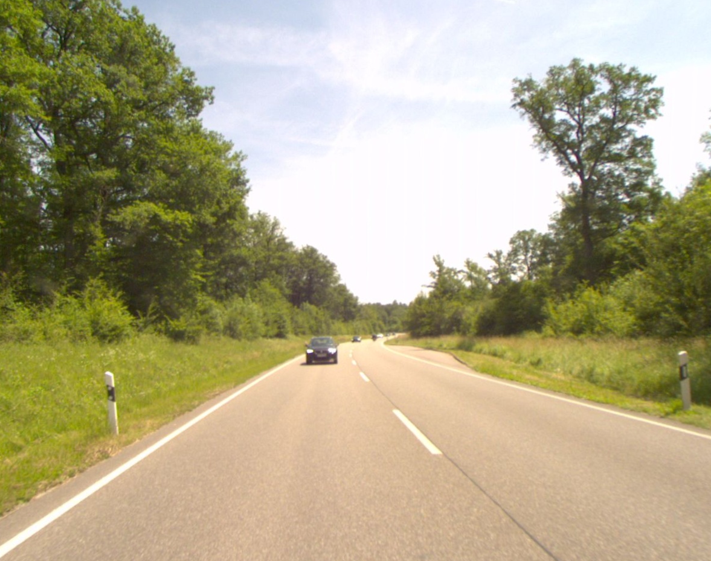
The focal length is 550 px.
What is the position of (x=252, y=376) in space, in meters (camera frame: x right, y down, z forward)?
(-4.42, 4.07, 22.61)

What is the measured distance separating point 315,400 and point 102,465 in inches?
284

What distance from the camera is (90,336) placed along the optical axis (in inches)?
903

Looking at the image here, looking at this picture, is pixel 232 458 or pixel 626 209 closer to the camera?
pixel 232 458

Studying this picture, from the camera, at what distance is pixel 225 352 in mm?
37565

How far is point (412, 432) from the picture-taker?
8872 millimetres

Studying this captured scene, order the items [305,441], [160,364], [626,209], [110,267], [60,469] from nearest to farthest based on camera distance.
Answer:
[60,469] < [305,441] < [160,364] < [110,267] < [626,209]

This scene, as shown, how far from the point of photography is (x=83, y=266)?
37.1m

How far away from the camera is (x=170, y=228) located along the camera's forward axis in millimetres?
38026

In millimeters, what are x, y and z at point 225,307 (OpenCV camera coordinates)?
(-16219, 3485, 66511)

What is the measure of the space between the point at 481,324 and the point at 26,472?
56.2 metres

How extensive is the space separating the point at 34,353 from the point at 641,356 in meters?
20.0

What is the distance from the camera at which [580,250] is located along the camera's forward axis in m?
61.4

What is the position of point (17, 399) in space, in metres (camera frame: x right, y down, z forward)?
(-7.53, 2.64, 11.48)

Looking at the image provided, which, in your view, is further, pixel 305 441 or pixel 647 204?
pixel 647 204

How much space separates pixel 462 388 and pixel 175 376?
1175cm

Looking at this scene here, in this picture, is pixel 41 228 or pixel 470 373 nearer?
pixel 470 373

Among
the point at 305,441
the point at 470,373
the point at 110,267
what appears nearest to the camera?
the point at 305,441

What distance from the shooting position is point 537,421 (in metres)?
9.75

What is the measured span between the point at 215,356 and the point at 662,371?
75.6 ft

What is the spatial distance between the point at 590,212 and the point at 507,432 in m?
50.7

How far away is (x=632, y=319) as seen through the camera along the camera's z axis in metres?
30.6

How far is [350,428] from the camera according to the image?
9335 mm
